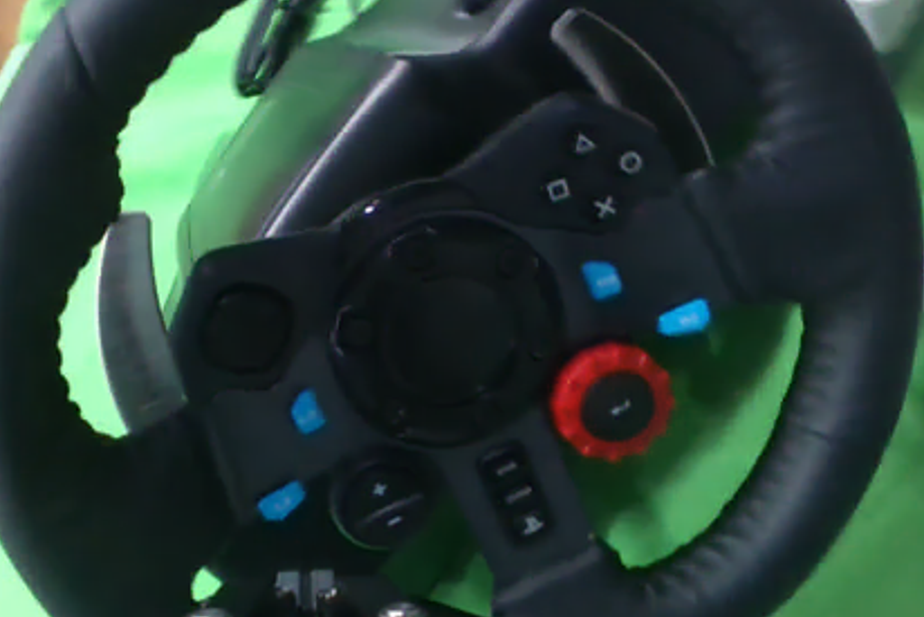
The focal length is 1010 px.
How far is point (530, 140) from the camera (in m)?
0.288
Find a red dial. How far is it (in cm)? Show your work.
Location: (613, 400)
Edges: (571, 443), (653, 361)
Apparent size = sqrt((653 - 571)^2 + (443 - 361)^2) = 116 px
Real size: about 3.5 cm
Depth = focal length * real size / apparent size = 1010 * 3.5 / 116 = 30.5 cm
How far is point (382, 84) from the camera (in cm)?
34.3
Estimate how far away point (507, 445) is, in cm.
31.1
